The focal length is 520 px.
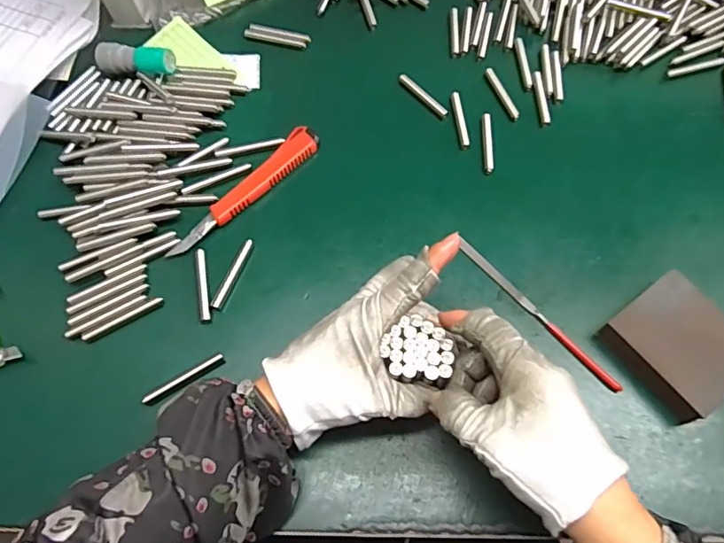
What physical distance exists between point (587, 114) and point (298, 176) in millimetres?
258

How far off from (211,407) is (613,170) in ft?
1.18

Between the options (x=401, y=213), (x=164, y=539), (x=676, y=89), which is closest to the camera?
(x=164, y=539)

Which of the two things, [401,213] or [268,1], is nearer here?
[401,213]

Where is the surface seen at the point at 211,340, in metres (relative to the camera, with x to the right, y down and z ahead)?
(-0.107, 0.049, 0.380)

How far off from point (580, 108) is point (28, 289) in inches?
18.49

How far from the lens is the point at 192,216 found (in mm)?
422

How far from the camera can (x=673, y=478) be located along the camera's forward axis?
324 millimetres

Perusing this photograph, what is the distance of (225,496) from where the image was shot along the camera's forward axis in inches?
11.58

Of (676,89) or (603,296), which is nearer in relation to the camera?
(603,296)

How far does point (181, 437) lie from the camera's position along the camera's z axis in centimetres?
29.0

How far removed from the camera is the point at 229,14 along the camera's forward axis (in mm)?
521

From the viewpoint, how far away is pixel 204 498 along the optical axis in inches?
11.20

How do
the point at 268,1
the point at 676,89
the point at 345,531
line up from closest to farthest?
the point at 345,531
the point at 676,89
the point at 268,1

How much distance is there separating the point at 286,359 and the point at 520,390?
0.14 meters

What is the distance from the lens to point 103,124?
0.46m

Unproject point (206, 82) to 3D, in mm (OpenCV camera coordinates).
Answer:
(-139, -169, 480)

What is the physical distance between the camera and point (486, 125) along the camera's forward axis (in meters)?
0.45

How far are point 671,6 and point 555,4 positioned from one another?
11.1cm

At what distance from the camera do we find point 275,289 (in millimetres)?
395

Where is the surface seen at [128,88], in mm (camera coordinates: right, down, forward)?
(-204, -161, 475)

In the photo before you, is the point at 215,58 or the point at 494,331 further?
the point at 215,58

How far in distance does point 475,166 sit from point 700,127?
20.7cm
